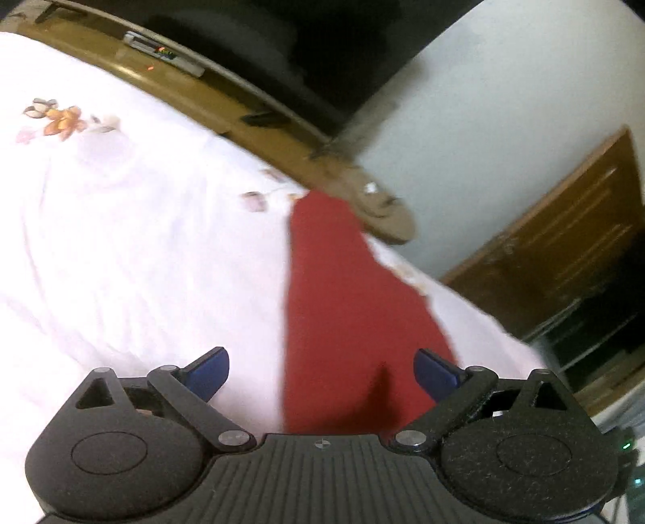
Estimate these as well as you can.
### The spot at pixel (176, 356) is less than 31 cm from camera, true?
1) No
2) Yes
2

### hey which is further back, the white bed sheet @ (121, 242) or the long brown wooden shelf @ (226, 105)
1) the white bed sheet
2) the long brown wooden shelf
2

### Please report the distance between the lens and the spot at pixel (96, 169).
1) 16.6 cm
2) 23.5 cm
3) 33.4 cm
1

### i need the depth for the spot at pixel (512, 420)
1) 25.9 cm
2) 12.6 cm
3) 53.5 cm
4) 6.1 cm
4

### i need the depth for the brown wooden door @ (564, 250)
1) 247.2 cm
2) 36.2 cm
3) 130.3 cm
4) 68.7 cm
3

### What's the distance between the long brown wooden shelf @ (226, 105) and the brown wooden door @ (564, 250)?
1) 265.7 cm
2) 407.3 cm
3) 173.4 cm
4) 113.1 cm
3

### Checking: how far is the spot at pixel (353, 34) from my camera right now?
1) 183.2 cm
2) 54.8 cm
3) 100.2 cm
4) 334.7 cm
2

